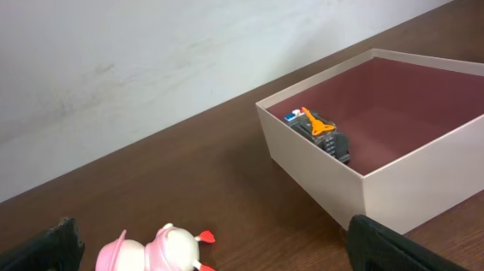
Where does the pink duck toy sit, left or right, with respect to the gripper?
left
Along the gripper's pointing direction, would the pink duck toy lie beyond a 5cm advance?
yes
